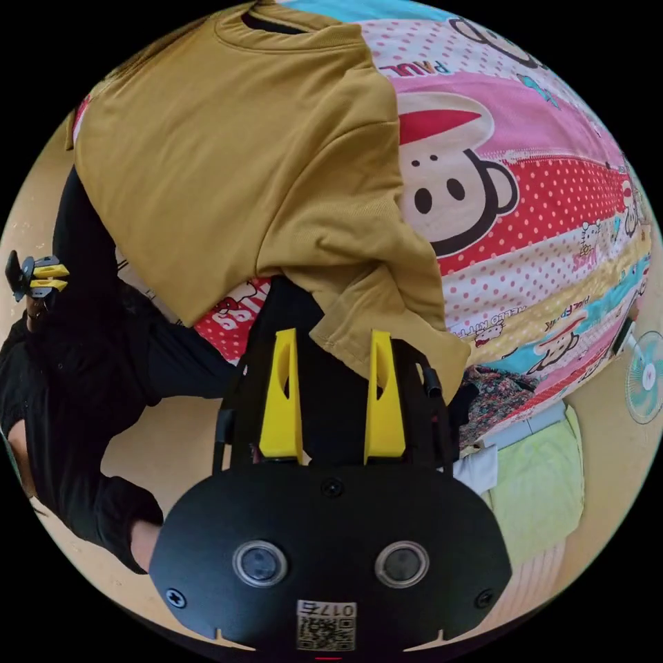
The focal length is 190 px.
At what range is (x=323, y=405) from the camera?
0.840 feet

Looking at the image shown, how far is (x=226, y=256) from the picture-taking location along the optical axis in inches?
7.17

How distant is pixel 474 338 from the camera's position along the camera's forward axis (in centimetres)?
27.2

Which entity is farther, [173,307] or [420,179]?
[173,307]

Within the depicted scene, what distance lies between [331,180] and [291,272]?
9.5 cm

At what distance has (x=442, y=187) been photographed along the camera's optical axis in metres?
0.143

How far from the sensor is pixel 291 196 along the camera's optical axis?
14.2cm

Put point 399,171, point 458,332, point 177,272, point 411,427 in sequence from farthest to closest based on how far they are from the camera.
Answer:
point 458,332
point 177,272
point 399,171
point 411,427

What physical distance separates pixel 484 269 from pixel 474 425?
18.79 inches

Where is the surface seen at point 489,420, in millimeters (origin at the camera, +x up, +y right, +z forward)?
(-246, 480, 436)

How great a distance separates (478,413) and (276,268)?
573 mm

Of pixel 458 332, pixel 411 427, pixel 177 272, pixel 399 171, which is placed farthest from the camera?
pixel 458 332

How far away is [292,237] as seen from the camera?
15.7 cm

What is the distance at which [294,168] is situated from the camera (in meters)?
0.127

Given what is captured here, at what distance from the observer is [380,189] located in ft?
0.481

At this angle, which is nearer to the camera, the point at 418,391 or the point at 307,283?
the point at 418,391

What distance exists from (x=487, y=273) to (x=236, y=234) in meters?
0.307

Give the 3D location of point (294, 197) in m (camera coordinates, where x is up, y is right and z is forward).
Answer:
(0.124, -0.033, 0.143)

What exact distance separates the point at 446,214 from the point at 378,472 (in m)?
0.234

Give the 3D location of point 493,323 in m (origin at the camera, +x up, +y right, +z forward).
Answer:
(0.025, 0.264, 0.249)

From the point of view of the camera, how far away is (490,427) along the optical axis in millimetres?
457

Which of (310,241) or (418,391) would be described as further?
(310,241)

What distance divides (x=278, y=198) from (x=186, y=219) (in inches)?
4.44
